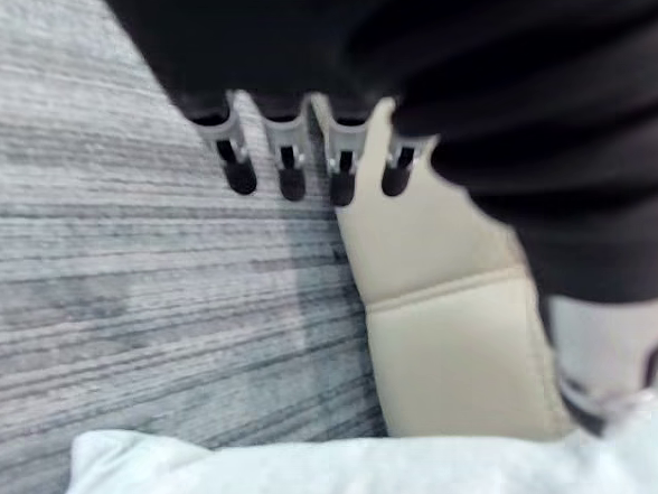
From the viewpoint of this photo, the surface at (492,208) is 3.2 in away.
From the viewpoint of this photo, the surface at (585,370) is 4.4 in away.
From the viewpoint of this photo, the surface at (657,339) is 3.8 in away.
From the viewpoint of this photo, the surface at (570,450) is 5.9 in away.
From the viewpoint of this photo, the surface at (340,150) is 5.8 in away.
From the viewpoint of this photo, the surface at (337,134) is 5.5 in away.
